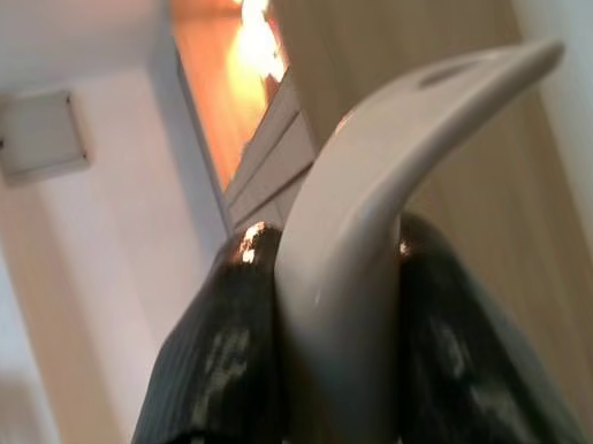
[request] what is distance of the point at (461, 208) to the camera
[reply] 79.8 cm
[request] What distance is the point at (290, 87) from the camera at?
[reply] 80.4 cm
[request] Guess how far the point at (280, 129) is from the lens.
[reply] 94.3 cm
